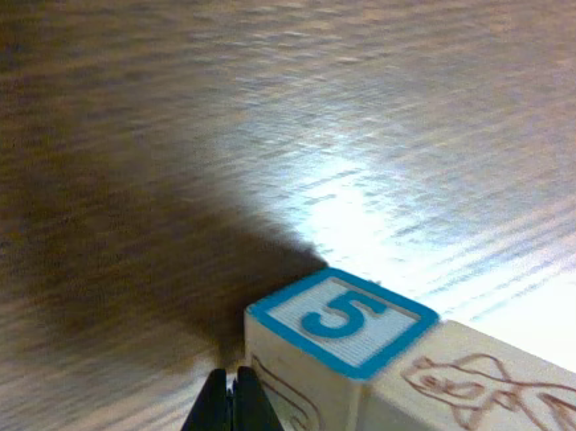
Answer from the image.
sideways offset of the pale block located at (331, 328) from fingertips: Right 2.0 cm.
